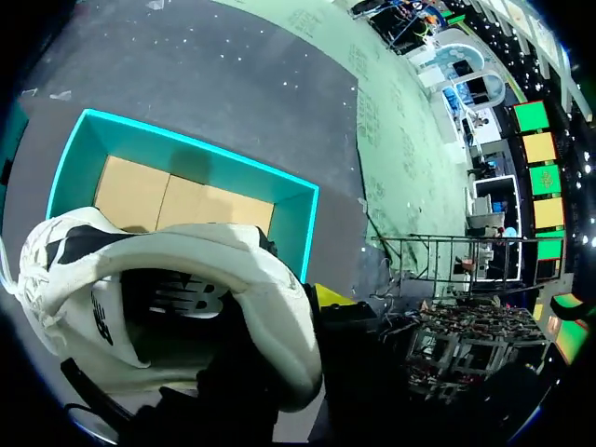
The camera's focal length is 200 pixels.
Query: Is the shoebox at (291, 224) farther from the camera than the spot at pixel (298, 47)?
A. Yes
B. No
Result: B
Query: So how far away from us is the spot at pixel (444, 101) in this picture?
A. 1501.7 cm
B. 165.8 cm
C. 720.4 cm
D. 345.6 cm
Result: D
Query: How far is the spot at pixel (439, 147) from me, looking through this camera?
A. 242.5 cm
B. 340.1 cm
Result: B
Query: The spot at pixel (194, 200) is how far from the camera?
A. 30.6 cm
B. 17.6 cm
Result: A
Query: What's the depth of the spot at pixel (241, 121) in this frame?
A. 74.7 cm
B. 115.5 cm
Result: B
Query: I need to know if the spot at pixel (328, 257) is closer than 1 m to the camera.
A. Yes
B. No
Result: A
